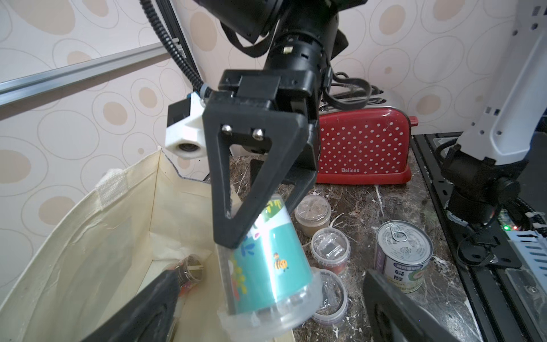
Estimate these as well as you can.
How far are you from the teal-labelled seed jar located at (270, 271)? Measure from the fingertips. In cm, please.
1.4 centimeters
